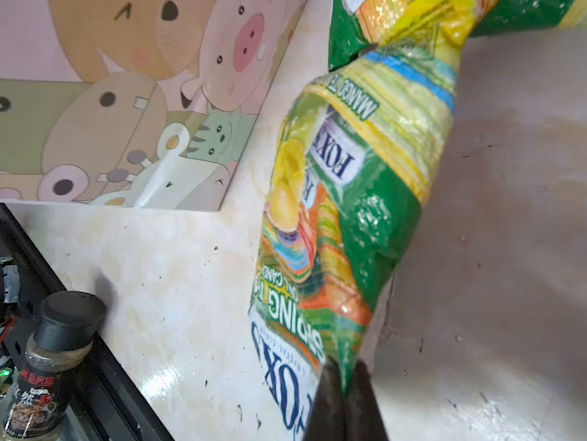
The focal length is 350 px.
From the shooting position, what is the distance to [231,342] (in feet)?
0.752

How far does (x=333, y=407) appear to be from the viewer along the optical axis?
80mm

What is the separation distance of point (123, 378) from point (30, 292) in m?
0.150

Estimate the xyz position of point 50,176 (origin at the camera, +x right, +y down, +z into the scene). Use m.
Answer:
(-0.093, -0.017, 0.152)

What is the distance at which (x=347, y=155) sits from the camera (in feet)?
0.323

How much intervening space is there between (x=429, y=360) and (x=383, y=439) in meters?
0.096

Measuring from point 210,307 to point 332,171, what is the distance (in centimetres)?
16.6

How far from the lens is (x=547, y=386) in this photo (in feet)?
0.416

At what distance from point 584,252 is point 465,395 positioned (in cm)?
7.2

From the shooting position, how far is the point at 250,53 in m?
0.177

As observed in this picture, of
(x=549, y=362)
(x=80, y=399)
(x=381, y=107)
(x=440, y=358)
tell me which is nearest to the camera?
(x=381, y=107)

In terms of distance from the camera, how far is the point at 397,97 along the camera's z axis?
0.095 metres

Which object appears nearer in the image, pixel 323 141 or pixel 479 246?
pixel 323 141

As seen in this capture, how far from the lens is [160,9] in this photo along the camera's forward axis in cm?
13.2

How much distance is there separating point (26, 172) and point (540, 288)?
19.9cm

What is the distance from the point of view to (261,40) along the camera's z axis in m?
0.178

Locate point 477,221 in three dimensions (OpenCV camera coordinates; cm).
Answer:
(7.9, 0.0, 14.1)

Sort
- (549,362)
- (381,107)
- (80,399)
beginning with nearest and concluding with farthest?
(381,107), (549,362), (80,399)

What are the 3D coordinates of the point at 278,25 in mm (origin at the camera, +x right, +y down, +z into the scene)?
(-7, -99, 184)

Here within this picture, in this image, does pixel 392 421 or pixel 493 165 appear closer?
pixel 493 165

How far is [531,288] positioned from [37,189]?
0.197m

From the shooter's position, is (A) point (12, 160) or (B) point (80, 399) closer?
(A) point (12, 160)

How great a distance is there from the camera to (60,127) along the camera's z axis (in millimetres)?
140
